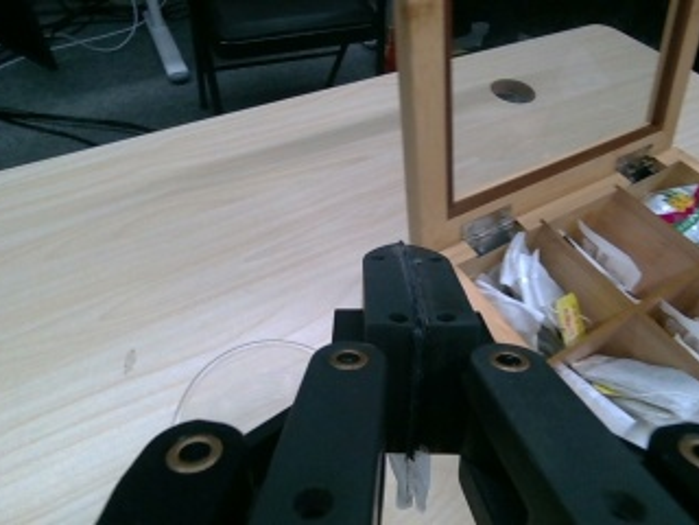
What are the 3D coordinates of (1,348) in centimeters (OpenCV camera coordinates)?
(-21.3, 5.3, 29.4)

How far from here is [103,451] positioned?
258 mm

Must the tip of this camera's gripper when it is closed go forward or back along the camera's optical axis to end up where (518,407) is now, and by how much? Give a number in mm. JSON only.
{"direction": "back", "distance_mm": 50}

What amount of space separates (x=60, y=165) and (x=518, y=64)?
0.370 m

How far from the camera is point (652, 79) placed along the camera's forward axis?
311 mm

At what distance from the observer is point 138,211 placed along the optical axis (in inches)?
14.75

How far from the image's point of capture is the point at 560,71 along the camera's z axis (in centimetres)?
27.9

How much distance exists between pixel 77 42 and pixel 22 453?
203.5cm

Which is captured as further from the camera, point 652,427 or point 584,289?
point 584,289

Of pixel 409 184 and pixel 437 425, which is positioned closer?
pixel 437 425

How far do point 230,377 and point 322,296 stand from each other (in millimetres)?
82

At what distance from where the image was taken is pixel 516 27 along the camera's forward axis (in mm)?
253

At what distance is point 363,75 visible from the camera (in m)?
1.647

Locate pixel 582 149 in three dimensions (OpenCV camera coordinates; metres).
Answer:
(0.150, -0.073, 0.301)

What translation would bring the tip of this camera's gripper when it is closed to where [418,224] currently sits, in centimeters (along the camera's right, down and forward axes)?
(2.4, -2.8, 13.9)

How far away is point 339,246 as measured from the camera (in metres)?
0.361

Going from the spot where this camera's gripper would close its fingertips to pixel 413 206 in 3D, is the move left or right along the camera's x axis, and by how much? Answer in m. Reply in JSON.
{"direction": "right", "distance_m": 0.021}

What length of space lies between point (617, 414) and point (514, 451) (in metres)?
0.181

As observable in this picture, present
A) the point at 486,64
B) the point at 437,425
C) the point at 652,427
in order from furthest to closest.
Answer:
the point at 486,64 → the point at 652,427 → the point at 437,425

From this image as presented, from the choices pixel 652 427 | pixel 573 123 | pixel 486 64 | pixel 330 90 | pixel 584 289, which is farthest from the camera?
pixel 330 90

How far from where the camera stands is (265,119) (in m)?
0.461

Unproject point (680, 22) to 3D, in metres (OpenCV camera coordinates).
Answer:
(0.211, -0.152, 0.293)

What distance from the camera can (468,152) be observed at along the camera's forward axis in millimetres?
250

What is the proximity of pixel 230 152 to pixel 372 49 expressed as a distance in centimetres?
154.6

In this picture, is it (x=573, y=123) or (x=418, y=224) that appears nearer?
(x=418, y=224)

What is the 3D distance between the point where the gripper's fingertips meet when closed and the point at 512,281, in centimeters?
15.9

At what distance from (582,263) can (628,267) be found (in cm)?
3.8
